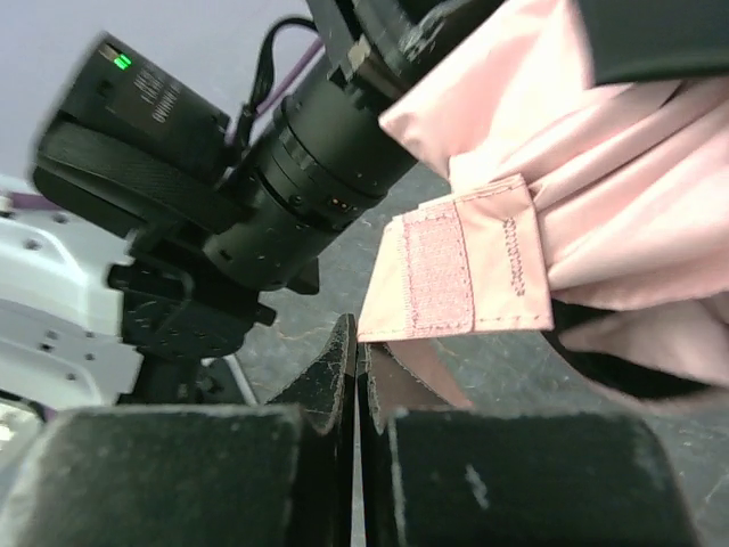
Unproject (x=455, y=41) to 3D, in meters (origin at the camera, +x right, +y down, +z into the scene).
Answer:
(0.023, -0.059, 0.112)

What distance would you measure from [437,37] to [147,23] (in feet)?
1.749

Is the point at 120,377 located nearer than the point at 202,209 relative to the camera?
No

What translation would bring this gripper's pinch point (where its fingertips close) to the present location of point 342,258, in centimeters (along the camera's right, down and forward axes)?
(-2.2, -3.8, 39.1)

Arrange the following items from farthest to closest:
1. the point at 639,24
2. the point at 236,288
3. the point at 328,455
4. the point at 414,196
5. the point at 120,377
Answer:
the point at 414,196
the point at 120,377
the point at 236,288
the point at 639,24
the point at 328,455

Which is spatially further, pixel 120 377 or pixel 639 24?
pixel 120 377

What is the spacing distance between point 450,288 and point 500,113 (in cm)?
4.6

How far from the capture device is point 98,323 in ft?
0.727

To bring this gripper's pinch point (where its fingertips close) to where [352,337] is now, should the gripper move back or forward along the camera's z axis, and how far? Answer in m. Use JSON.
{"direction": "back", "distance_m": 0.027}

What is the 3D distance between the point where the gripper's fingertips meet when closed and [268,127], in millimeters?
92

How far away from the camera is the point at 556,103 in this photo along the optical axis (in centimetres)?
9.4

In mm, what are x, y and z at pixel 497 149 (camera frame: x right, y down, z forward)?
(31, -29, 104)

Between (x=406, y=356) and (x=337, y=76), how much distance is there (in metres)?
0.086

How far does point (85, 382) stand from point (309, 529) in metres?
0.348

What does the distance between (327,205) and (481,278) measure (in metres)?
0.100

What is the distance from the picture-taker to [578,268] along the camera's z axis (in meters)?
0.086

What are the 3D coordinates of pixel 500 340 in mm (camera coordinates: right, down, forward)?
(120, 56, 386)

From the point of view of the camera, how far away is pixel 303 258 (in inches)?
8.03

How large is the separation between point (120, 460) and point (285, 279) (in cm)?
18.4

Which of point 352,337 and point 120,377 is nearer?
point 352,337

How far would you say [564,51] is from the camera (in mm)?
96

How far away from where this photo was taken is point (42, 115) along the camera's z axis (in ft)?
1.653

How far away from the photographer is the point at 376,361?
103 millimetres

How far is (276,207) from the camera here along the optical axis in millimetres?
182

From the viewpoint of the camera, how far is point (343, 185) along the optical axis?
0.566 ft

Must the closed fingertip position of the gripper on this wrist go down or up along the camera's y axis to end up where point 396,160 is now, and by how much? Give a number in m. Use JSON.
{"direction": "up", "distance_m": 0.061}

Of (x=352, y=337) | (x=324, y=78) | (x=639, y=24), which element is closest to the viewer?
(x=639, y=24)
